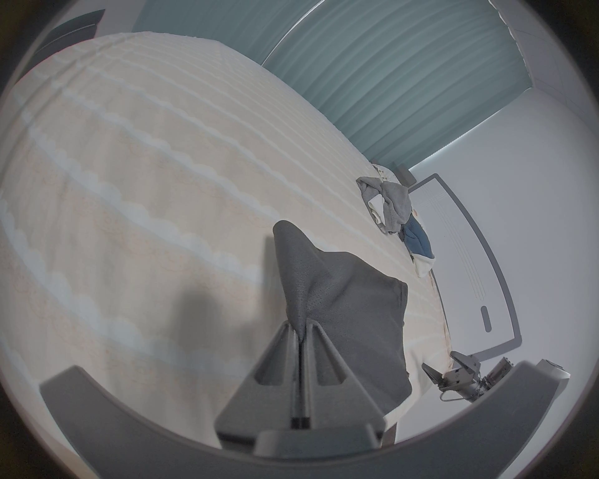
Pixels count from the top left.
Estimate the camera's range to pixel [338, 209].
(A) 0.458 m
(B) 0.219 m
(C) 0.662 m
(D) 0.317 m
(D) 0.317 m
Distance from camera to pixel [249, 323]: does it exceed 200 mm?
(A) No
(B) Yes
(A) No
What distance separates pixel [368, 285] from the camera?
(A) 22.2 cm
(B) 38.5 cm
(A) 22.2 cm
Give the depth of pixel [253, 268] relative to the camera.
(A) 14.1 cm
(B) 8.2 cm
(A) 14.1 cm
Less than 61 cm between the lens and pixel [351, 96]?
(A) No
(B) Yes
(A) No
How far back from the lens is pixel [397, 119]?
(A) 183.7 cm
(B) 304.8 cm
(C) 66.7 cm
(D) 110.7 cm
(D) 110.7 cm
